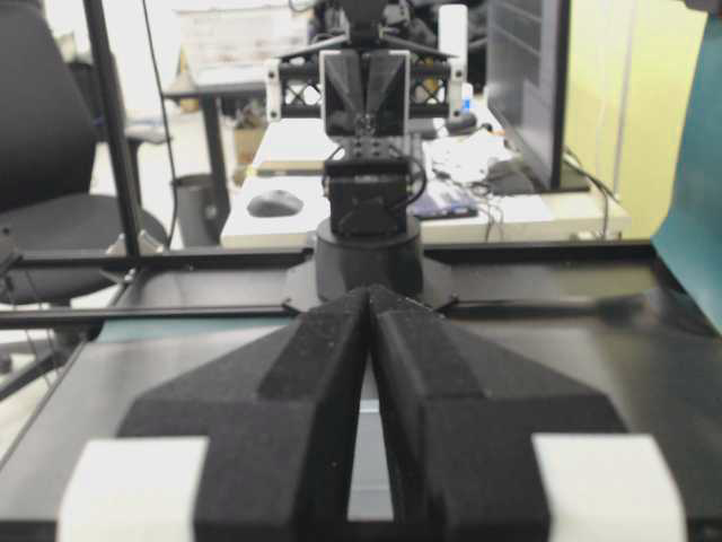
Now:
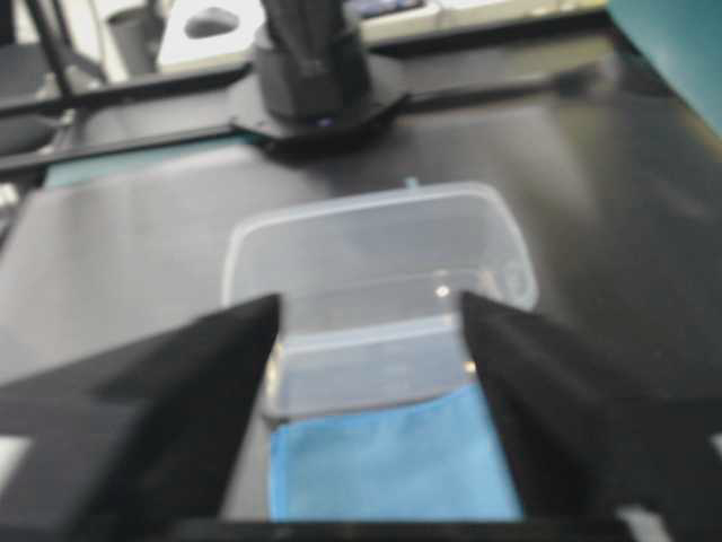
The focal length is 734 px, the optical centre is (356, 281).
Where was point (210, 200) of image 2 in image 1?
hidden
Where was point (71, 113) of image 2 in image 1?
[134, 272]
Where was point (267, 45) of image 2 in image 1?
[330, 239]
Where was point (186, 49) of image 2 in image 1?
[249, 226]
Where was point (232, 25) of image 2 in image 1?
[295, 209]
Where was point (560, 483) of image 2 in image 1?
on the gripper
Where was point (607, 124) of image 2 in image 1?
[650, 356]
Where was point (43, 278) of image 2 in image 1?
[79, 432]
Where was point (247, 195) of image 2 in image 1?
hidden
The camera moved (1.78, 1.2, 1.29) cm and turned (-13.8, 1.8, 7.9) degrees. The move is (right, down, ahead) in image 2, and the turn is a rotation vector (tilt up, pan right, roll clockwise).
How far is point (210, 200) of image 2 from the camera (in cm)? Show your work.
Match in image 1: hidden, so can't triangulate
Estimated depth ≈ 67.3 cm
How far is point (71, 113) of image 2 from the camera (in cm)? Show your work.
Match in image 1: (134, 272)
Lens distortion: small
Corrected for the turn = (134, 272) rotated by (13.8, -1.8, -7.9) degrees = (90, 125)
Parallax in x = 90 - 71 = 19 px
Pixels from centre = 90 - 356 = -266 px
Depth = (focal length * move right - pixels from centre * move ahead) / parallax = (734 * 1.78 - (-266) * 1.29) / 19 = (1306.52 - (-343.14)) / 19 = 1649.66 / 19 = 86.8 cm
